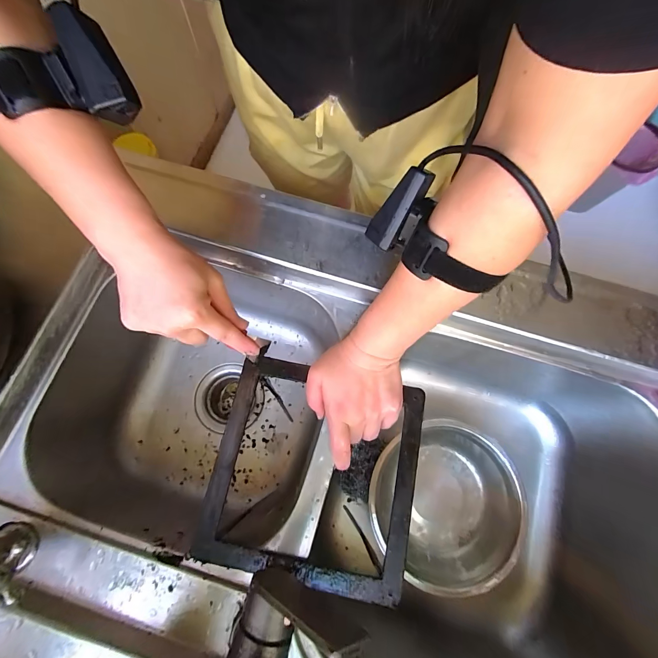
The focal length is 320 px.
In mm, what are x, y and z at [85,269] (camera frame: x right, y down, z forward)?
(-283, -69, 366)

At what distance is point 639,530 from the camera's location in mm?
375

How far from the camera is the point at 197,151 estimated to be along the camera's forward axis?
1160 mm

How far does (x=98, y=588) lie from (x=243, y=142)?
1.404 metres

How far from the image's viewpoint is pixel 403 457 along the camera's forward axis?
333 mm

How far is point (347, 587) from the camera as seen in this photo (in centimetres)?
29.9

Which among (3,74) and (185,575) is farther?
(185,575)

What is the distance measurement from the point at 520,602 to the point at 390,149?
62.0cm

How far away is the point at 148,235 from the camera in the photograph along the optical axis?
269mm

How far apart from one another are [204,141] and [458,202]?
1258 mm

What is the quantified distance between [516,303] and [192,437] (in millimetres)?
482

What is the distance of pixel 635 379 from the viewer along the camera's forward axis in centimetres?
35.5

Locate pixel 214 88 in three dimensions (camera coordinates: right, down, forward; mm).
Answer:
(-406, -853, 1118)

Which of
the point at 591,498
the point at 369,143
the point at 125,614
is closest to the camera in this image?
the point at 125,614

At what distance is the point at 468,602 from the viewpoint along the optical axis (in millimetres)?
433

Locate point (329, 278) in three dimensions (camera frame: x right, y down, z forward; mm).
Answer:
(1, -60, 371)

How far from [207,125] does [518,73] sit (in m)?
1.290

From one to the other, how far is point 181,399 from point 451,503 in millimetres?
445

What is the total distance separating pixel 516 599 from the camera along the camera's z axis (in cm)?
42.0

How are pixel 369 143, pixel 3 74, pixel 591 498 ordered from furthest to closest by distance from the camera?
1. pixel 591 498
2. pixel 369 143
3. pixel 3 74

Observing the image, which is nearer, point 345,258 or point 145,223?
point 145,223

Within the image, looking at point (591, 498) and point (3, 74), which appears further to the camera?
point (591, 498)

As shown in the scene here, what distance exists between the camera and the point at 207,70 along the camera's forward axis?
42.01 inches
